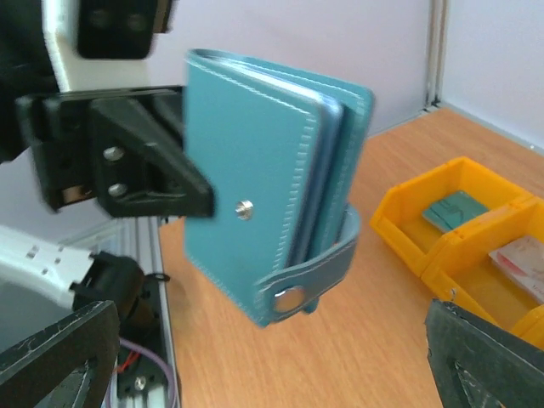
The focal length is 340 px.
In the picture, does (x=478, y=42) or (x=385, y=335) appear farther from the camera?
(x=478, y=42)

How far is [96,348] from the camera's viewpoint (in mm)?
83

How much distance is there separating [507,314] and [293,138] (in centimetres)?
44.3

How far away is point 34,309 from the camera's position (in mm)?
607

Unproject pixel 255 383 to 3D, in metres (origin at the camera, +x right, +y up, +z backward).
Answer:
(-0.018, -0.233, -0.424)

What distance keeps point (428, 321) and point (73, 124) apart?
0.18 m

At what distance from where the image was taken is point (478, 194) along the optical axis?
51.6 cm

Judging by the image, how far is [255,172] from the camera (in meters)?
0.13

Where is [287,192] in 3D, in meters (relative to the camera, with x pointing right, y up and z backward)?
(0.006, 0.003, -0.118)

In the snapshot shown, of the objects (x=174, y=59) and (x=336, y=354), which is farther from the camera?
(x=174, y=59)

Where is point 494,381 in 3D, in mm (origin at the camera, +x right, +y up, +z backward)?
(45, -36, -67)

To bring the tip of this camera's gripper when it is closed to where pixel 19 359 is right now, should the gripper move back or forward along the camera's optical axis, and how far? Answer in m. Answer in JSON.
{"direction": "back", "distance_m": 0.034}

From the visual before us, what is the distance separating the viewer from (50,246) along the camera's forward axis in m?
0.42

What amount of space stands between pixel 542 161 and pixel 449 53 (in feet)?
1.03

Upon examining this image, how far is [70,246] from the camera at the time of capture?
71.0 centimetres

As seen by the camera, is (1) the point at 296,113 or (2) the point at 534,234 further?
(2) the point at 534,234

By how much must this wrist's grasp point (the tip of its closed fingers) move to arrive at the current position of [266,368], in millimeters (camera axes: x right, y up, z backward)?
(-5, -185, -340)

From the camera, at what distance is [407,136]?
0.72 m

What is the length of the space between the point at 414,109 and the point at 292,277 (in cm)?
85.0

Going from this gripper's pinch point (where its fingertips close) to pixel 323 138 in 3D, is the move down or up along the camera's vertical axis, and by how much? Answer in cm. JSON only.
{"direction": "up", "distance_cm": 5.4}

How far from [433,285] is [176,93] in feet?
1.28

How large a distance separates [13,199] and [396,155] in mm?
768

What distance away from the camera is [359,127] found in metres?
0.11

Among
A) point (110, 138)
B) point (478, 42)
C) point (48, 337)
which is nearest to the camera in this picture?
point (48, 337)

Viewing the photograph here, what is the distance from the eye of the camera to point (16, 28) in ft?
0.65

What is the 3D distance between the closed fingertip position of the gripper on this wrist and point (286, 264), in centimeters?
3.8

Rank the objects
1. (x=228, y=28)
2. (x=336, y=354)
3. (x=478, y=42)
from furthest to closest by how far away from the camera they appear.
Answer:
(x=478, y=42), (x=228, y=28), (x=336, y=354)
